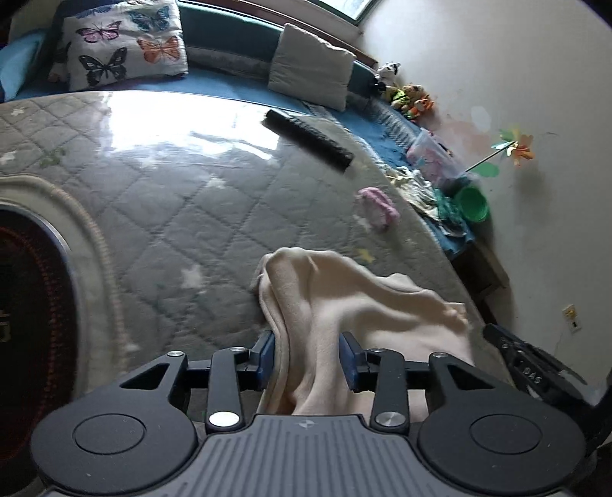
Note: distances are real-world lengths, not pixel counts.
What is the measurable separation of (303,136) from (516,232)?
65.41 inches

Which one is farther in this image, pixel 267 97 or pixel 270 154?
pixel 267 97

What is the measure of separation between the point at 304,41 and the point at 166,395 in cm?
193.5

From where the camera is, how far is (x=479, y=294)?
5.155 feet

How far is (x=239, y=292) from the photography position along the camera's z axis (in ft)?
0.726

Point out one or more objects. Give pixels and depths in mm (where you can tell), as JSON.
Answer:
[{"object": "dark round inset", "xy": [23, 306]}, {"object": "cream cloth", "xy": [344, 291], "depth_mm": 206}]

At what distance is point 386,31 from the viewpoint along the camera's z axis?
1.868 m

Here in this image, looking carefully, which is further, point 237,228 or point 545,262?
point 545,262

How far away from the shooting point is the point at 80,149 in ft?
0.688

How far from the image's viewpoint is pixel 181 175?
0.262m

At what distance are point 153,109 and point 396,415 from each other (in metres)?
0.420

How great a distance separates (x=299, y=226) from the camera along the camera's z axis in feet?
0.997

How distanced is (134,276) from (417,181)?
1535 mm

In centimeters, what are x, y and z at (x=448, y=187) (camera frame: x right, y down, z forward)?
(86.8, -49.8, 154.5)

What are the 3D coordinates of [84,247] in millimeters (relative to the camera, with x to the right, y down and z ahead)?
(-170, -16, 168)

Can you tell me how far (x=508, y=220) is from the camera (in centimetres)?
146.2

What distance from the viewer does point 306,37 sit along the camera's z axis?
4.372ft

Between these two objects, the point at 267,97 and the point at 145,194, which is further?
the point at 267,97
